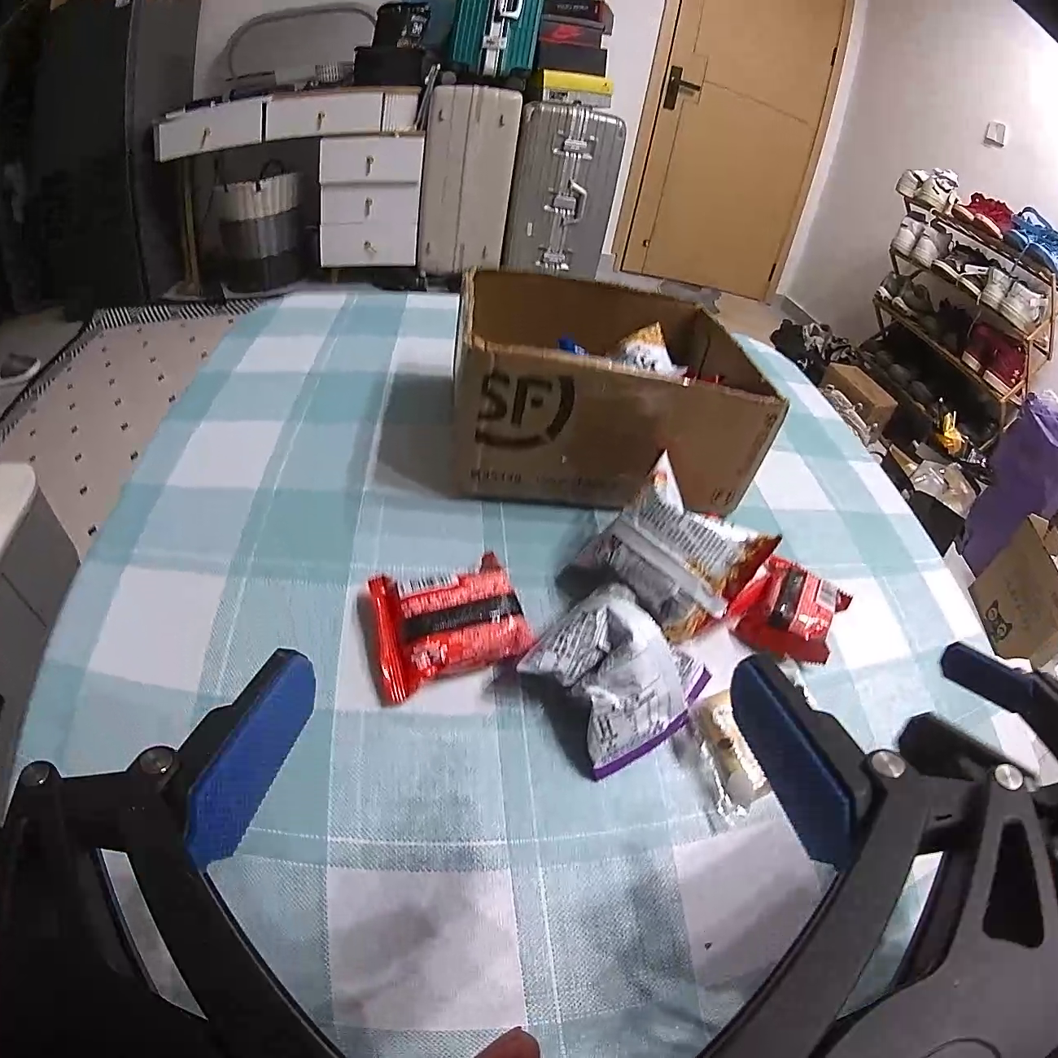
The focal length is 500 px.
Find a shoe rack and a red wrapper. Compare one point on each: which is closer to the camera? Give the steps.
Shoe rack: at (903, 269), depth: about 156.0 cm
Red wrapper: at (456, 622), depth: about 26.7 cm
Depths: 26.7 < 156.0
Answer: red wrapper
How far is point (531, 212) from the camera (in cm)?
183.0
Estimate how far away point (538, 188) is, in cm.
174.8
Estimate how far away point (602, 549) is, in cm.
30.5
